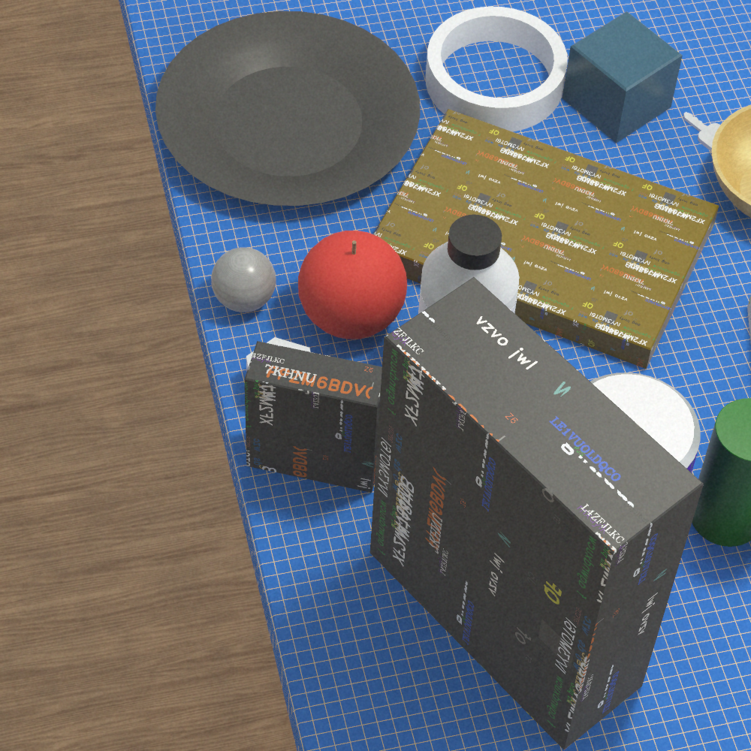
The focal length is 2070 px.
### Estimate depth: the spot at 152,532. (in meters)
approximately 2.27 meters

### which is deeper the block @ 621,76 or the spot at 182,591
the spot at 182,591

### camera to the ball @ 243,279 distance pls
(in meters)
approximately 1.25 meters

### The box @ 312,416 — depth? (in meters)
approximately 1.16 meters

### Give me the depth of the spot at 580,175. (in meters)
approximately 1.33 meters

### Roughly how far is the ball @ 243,279 from the spot at 580,175 in the actual scene? (in meters)
approximately 0.24 meters

### What is the depth value of the spot at 639,186? (in meters)
approximately 1.33 meters

